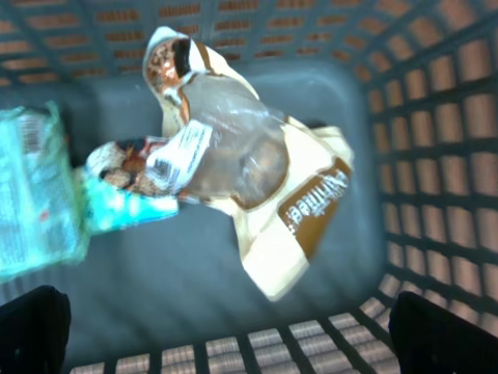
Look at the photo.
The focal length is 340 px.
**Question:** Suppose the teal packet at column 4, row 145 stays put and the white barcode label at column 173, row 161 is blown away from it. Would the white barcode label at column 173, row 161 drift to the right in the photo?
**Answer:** yes

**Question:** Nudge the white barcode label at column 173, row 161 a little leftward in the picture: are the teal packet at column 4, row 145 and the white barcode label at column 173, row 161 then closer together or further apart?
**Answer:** closer together

